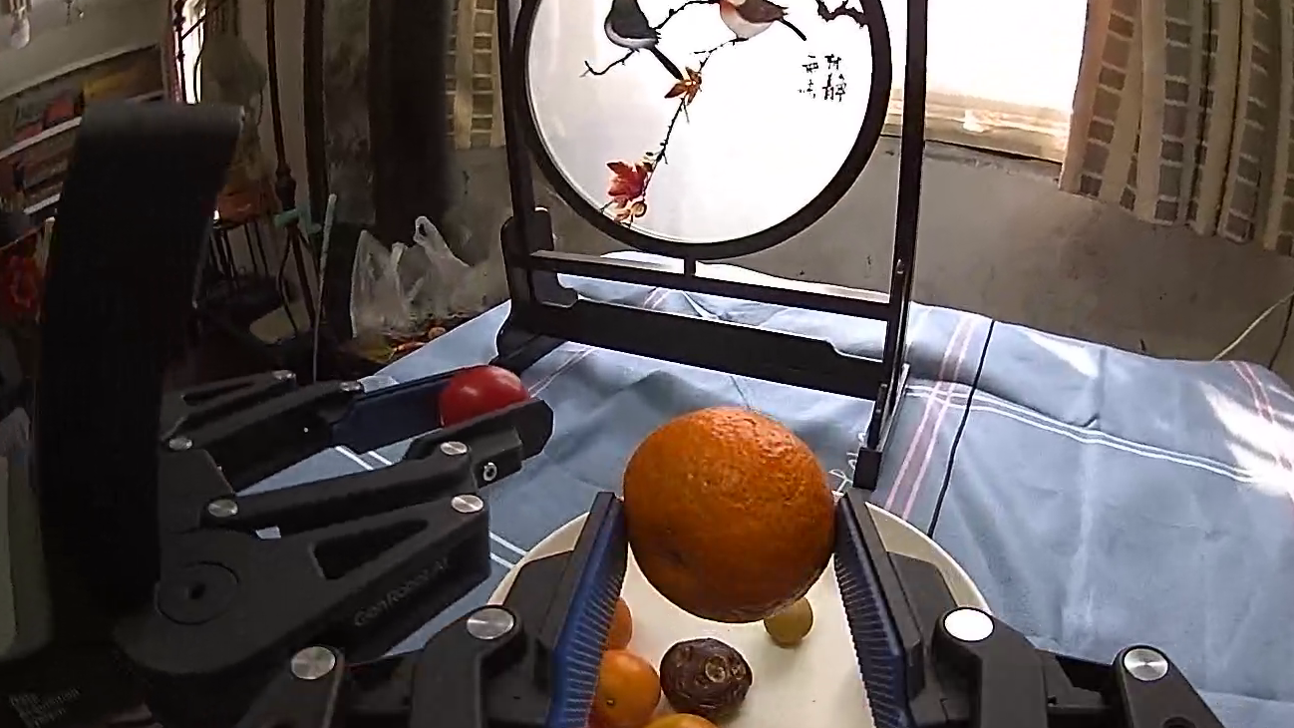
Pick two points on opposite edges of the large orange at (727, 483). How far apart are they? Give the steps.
Real size ~ 4.3 cm
Opposite edges: (718, 408), (744, 623)
Size in pixels = sqrt((744 - 718)**2 + (623 - 408)**2) = 217 px
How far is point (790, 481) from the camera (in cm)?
11.3
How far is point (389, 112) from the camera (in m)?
1.30
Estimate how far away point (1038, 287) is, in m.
1.02
